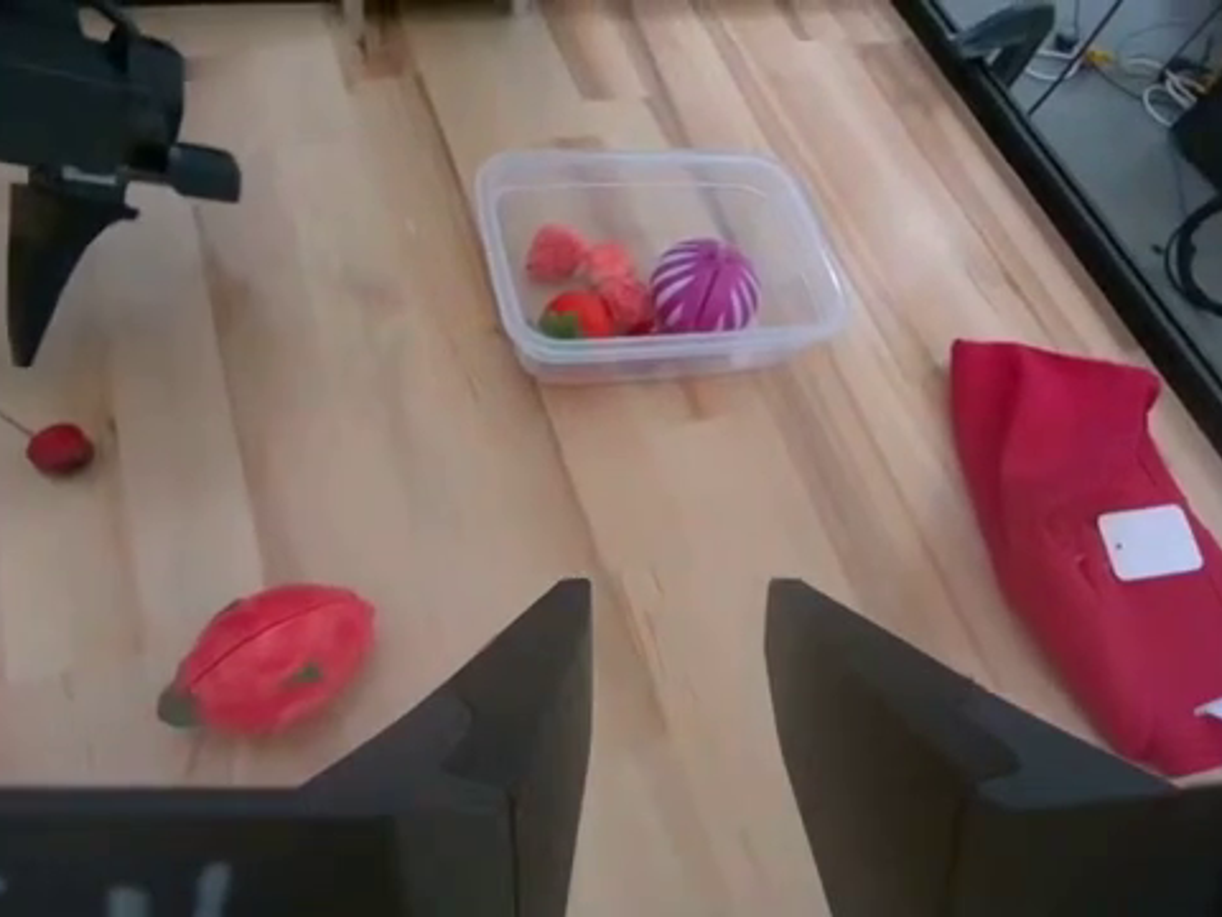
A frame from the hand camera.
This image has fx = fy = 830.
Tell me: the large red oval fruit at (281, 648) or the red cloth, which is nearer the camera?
Looking at the large red oval fruit at (281, 648) and the red cloth, the camera sits closer to the large red oval fruit.

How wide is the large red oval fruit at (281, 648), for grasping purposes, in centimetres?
In reality, the large red oval fruit at (281, 648) is 5.8 cm wide.

